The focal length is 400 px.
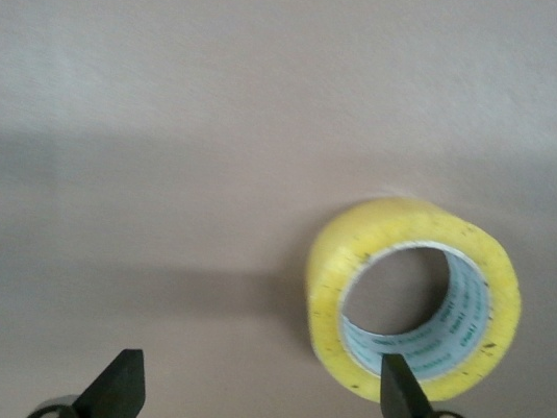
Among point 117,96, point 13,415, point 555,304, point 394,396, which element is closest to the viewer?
point 394,396

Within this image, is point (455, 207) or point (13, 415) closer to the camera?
point (455, 207)

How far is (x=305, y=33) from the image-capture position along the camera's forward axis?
0.735ft

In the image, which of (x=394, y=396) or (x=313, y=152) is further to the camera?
(x=313, y=152)

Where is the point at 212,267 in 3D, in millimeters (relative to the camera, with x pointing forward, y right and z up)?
(252, -41, -36)

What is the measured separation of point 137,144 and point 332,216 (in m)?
0.122

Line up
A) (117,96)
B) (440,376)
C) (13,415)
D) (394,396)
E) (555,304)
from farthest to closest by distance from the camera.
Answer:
(13,415)
(555,304)
(117,96)
(440,376)
(394,396)

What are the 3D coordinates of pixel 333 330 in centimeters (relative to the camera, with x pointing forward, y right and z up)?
(20.9, 2.9, -6.4)

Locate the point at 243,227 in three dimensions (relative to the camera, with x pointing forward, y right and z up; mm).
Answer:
(246, -21, -11)

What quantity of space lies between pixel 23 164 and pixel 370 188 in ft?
0.675

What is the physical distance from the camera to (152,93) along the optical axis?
232mm

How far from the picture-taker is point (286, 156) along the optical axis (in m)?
0.238

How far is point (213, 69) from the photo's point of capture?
22.9cm

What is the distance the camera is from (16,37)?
0.745 feet

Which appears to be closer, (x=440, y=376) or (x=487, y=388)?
(x=440, y=376)

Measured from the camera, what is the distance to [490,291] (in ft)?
0.663

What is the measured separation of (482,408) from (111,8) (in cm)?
34.0

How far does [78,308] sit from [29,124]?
0.115 meters

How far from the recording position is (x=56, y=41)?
0.227 meters

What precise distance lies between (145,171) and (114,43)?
7.2 centimetres

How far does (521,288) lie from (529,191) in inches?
2.46

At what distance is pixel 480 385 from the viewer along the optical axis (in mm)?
265

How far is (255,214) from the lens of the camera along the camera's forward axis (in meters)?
0.245
